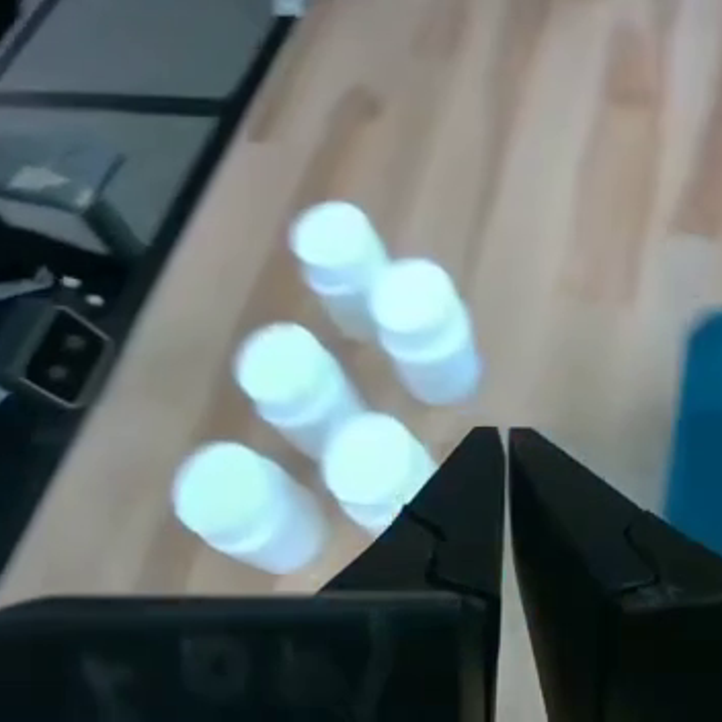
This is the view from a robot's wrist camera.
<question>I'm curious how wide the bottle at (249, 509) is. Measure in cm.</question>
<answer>About 3.8 cm across.</answer>
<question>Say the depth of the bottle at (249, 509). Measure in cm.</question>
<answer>Roughly 25.1 cm from the viewpoint.</answer>
